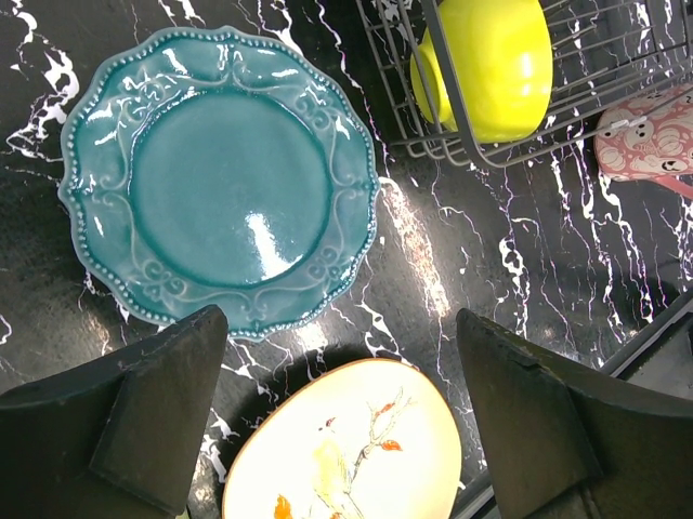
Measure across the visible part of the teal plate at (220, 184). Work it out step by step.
Physical span: about 19.9 cm
Opposite edges: (63, 153), (373, 206)
Span in the image = sqrt((373 - 63)^2 + (206 - 153)^2) = 314 px
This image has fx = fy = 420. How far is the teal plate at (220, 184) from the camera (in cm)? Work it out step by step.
Depth = focal length * physical span / span in the image = 420 * 19.9 / 314 = 26.6 cm
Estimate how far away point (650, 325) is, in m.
0.531
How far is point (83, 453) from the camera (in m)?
0.069
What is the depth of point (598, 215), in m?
0.475
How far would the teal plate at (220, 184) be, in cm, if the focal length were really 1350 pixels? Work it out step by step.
Depth = focal length * physical span / span in the image = 1350 * 19.9 / 314 = 85.6 cm
